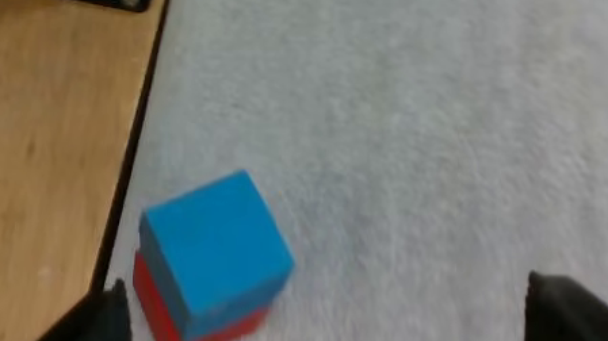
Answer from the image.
The span of the small bright blue cube from edge to edge is 1.8 in.
